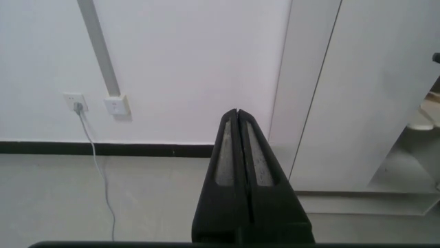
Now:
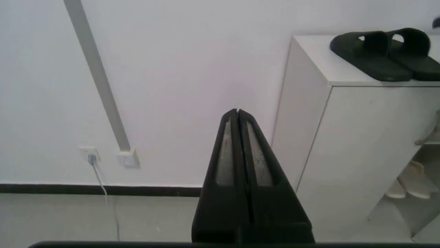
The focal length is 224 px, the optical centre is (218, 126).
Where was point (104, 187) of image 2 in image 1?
[93, 145]
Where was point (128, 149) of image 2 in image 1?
[118, 95]
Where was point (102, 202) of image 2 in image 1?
[91, 165]
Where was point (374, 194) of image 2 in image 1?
[401, 118]
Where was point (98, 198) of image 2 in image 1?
[86, 160]
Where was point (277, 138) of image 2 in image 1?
[284, 71]
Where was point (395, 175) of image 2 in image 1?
[428, 85]
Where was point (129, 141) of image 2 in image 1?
[119, 84]
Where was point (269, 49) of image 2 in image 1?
out of view
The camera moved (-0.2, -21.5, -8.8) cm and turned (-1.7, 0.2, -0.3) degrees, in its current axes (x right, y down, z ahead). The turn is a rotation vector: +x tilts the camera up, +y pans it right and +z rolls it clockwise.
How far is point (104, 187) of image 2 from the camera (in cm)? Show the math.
Match in image 1: (93, 145)
Lens distortion: small
Corrected for the turn = (93, 145) rotated by (1.7, -0.2, 0.3) degrees = (92, 138)
Shift in y = 138 - 187 = -49 px
Pixels from centre = 138 - 126 = 12 px
Depth = (focal length · move down - pixels from centre · move ahead) / shift = (224 · (-21.5) - 12 · (-8.8)) / (-49) = (-4816 - (-105.6)) / (-49) = -4710.4 / (-49) = 96.1 cm
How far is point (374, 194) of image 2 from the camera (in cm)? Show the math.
Match in image 1: (401, 118)
Lens distortion: small
Corrected for the turn = (401, 118) rotated by (1.7, -0.2, 0.3) degrees = (400, 112)
Shift in y = 112 - 194 = -82 px
Pixels from centre = 112 - 126 = -14 px
Depth = (focal length · move down - pixels from centre · move ahead) / shift = (224 · (-21.5) - (-14) · (-8.8)) / (-82) = (-4816 - 123.2) / (-82) = -4939.2 / (-82) = 60.2 cm
